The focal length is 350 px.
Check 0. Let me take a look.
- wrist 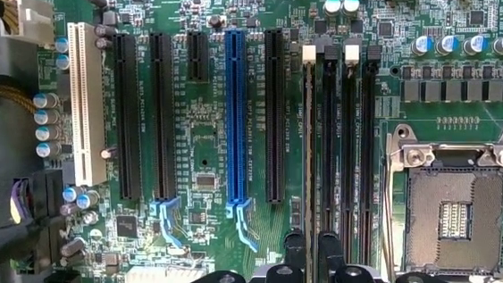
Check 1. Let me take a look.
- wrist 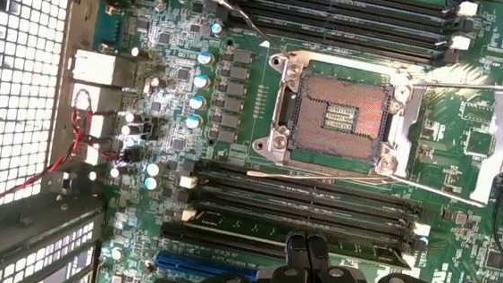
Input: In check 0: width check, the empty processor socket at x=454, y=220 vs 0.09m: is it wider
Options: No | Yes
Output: No
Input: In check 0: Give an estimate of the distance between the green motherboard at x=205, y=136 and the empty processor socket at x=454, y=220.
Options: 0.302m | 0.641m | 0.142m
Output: 0.142m
